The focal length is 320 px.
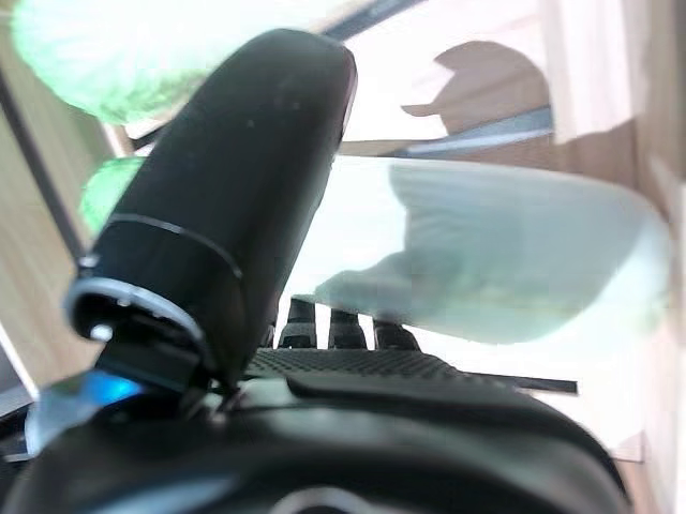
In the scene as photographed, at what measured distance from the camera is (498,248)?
0.328 ft

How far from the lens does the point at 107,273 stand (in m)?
0.049

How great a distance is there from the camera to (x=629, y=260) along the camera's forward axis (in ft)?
0.306

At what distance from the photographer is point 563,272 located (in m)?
0.096

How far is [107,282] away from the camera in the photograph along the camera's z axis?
0.048 m

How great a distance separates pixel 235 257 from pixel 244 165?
0.018 metres

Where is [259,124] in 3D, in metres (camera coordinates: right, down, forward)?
(-0.011, -0.026, 0.063)

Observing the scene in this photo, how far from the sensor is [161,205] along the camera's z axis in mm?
54

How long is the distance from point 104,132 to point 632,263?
35.1 centimetres

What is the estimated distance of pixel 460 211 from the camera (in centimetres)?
10.3

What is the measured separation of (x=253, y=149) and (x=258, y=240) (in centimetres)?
1.8

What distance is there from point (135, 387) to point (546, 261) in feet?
0.362

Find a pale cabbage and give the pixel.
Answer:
(504, 257)

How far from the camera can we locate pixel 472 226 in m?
0.102

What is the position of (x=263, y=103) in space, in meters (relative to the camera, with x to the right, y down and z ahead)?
(-0.010, -0.032, 0.066)
